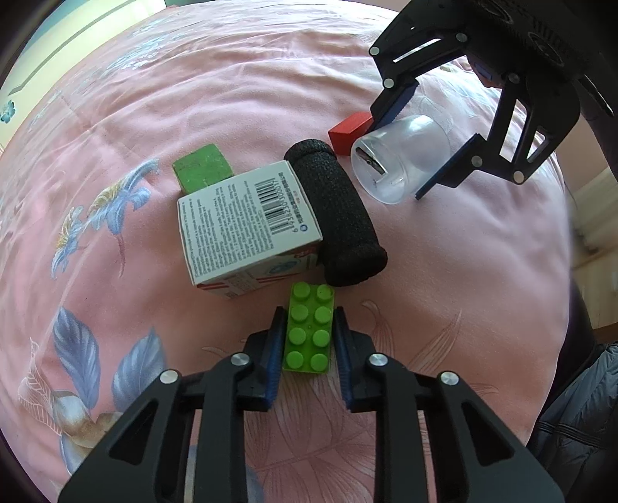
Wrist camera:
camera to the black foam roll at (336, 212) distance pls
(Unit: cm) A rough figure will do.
11
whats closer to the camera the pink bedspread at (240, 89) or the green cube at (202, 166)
green cube
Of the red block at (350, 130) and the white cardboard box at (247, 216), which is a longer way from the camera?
red block
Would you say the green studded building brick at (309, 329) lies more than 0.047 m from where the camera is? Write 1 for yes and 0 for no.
1
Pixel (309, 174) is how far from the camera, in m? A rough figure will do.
0.12
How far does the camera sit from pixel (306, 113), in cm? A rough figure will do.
17
